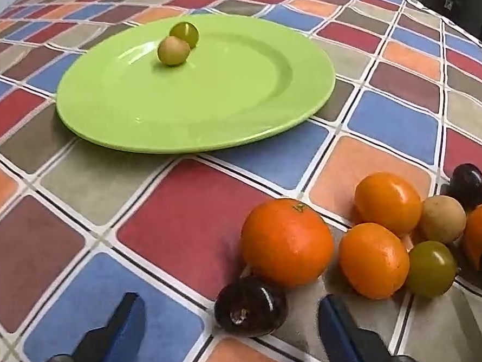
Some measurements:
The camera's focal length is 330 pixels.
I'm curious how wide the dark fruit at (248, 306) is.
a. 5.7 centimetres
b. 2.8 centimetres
b
